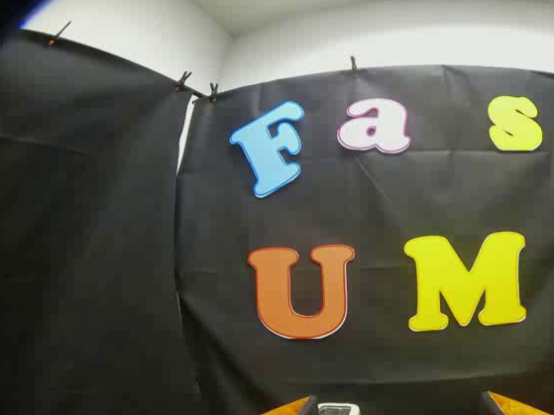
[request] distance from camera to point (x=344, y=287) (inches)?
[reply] Roughly 32.4 inches.
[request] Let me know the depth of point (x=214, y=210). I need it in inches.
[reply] Around 40.9 inches.
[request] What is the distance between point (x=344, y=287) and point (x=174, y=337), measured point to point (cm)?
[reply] Approximately 56.7 centimetres.
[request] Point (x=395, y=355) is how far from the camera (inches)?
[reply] It's 28.2 inches away.
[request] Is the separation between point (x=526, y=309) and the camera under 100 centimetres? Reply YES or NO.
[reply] YES
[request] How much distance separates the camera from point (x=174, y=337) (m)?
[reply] I'd estimate 0.895 metres.
